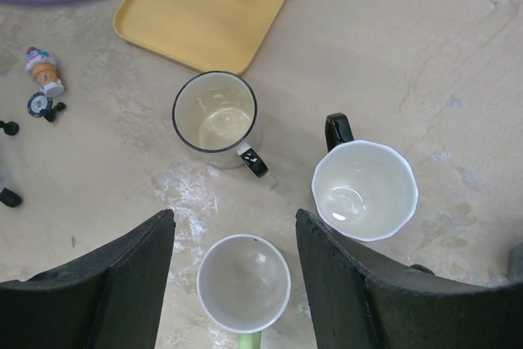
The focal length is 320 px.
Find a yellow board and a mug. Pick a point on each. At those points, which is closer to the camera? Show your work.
Yellow board: at (206, 33), depth: about 44.2 cm
Mug: at (381, 184), depth: about 28.7 cm
Comparison: 28.7 < 44.2
Answer: mug
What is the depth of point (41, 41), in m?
0.49
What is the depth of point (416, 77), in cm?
38.3
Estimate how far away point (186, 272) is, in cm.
38.0
